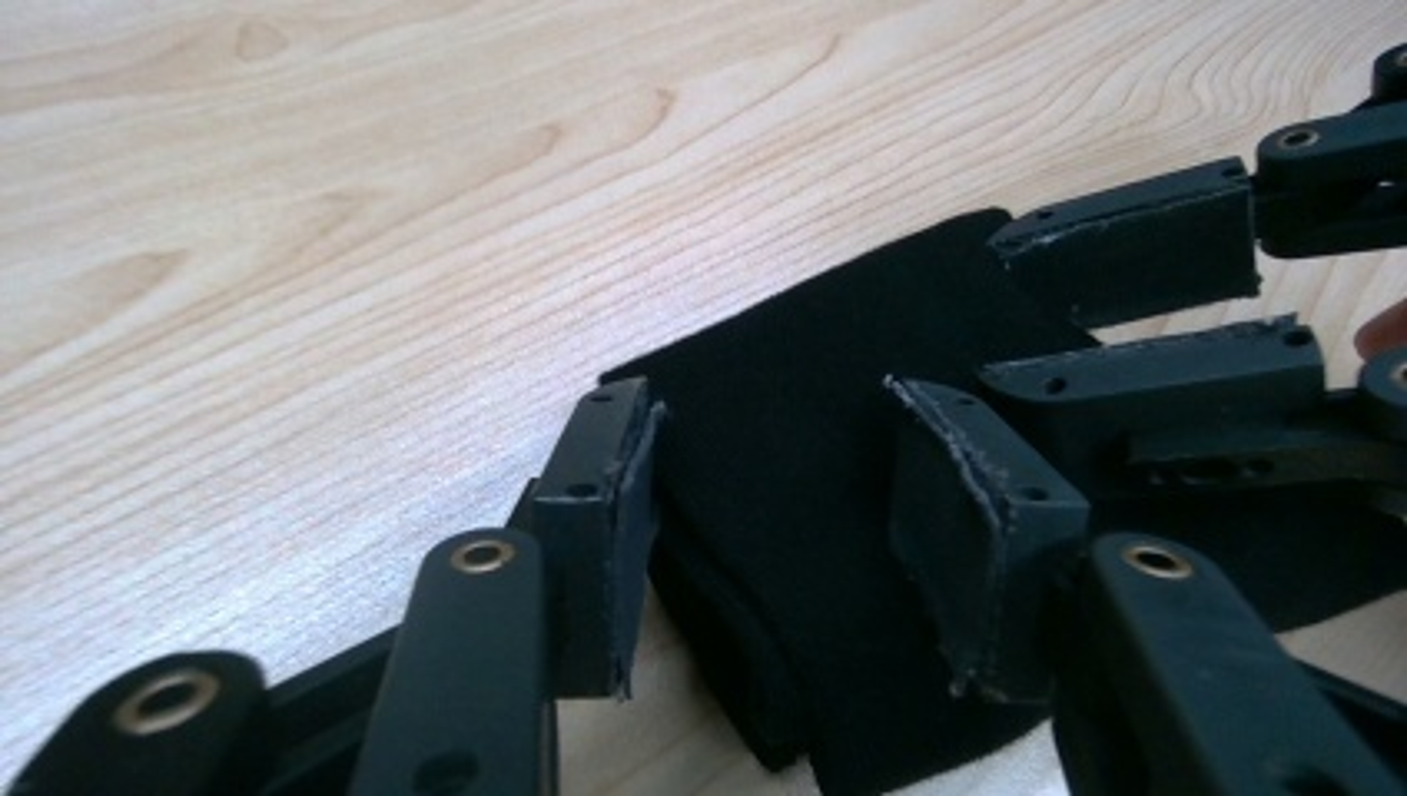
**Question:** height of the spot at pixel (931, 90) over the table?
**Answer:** It's 0.0 centimetres up.

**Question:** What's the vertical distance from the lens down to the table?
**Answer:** The camera is at 11.5 centimetres.

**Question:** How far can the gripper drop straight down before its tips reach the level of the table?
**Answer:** The drop is 1.8 centimetres.

